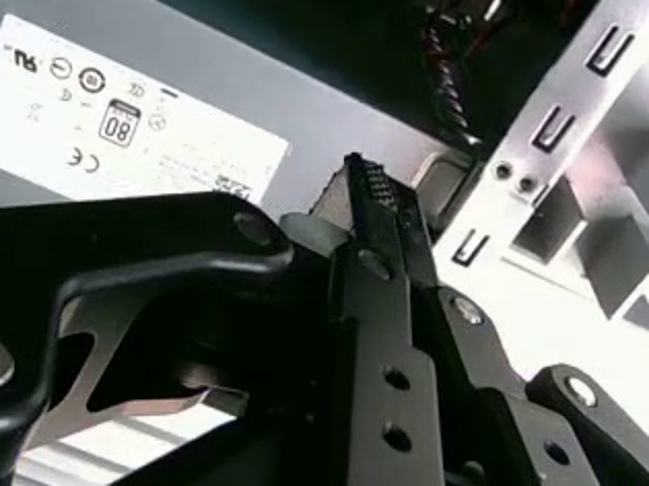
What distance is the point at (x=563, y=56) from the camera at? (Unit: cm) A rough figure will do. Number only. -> 19
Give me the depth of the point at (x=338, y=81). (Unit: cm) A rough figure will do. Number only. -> 21
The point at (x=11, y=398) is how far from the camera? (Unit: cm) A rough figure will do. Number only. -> 7
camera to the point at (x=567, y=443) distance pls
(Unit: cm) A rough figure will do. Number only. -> 10
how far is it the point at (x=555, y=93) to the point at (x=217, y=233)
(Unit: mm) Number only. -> 112
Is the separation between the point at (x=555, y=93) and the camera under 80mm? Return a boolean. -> false
